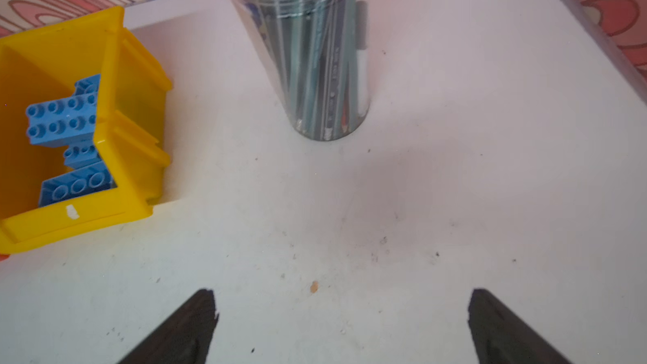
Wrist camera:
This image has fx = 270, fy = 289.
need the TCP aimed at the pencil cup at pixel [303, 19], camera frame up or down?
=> up
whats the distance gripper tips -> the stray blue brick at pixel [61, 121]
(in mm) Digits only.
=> 274
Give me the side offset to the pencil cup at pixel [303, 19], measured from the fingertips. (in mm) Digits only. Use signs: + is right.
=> -16
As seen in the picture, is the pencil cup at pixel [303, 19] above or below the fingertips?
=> above
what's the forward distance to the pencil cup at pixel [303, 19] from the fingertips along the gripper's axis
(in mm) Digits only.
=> 100
